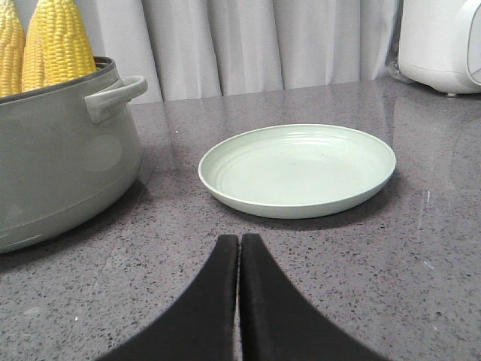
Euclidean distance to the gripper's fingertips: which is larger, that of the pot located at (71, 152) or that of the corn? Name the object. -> the corn
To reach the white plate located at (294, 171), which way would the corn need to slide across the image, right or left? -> right
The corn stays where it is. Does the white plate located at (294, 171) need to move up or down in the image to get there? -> up
